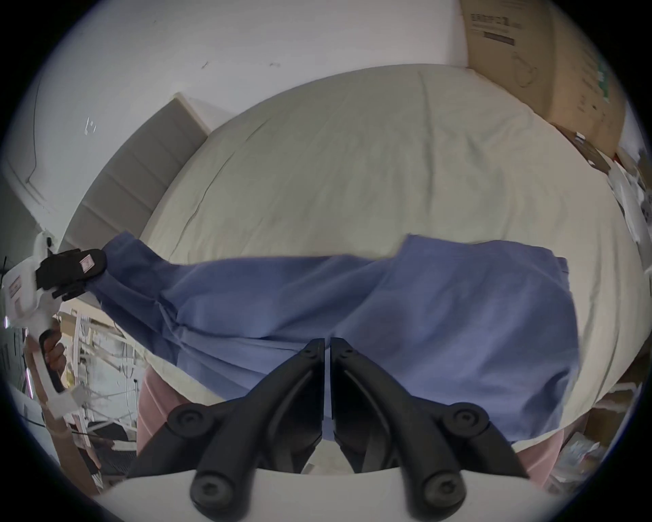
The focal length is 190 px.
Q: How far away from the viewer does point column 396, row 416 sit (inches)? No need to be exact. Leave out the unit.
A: 2
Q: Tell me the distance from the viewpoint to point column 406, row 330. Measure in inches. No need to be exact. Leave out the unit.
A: 6
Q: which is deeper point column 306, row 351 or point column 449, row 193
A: point column 449, row 193
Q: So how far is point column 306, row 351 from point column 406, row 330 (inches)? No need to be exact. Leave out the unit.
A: 4
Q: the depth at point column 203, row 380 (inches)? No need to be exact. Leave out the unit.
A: 7
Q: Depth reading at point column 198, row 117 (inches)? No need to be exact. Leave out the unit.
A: 31
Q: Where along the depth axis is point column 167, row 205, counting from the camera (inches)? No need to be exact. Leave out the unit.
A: 21
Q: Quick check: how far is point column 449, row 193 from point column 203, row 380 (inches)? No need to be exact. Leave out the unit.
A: 15
